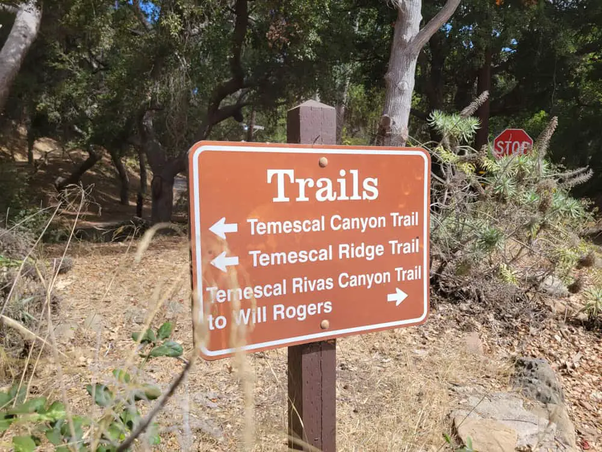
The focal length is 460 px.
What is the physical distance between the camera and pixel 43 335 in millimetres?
3254

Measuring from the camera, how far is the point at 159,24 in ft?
29.8

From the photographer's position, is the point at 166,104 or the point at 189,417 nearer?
the point at 189,417

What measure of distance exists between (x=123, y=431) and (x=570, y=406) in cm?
358

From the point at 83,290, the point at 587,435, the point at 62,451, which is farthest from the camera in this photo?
the point at 83,290

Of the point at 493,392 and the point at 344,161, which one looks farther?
the point at 493,392

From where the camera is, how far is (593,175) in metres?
12.7

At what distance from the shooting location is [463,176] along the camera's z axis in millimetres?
4949

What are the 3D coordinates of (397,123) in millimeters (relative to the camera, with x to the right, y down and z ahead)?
(1267, -1355, 6090)

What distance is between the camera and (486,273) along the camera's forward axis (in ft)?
16.7

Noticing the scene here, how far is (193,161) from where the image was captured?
139 cm

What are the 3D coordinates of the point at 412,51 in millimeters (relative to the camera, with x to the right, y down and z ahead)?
(1539, -2402, 6359)

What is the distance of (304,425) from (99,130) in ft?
46.2

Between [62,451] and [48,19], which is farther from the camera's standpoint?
[48,19]

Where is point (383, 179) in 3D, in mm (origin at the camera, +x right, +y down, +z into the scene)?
(305, -171, 1714)

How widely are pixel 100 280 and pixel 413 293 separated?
15.6 feet

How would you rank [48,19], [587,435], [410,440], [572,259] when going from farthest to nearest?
1. [48,19]
2. [572,259]
3. [587,435]
4. [410,440]

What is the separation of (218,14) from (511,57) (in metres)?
9.17

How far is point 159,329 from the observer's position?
52.3 inches

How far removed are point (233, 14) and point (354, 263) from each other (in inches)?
444

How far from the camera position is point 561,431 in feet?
9.56

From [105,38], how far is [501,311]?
10537 millimetres

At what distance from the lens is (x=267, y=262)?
4.93ft
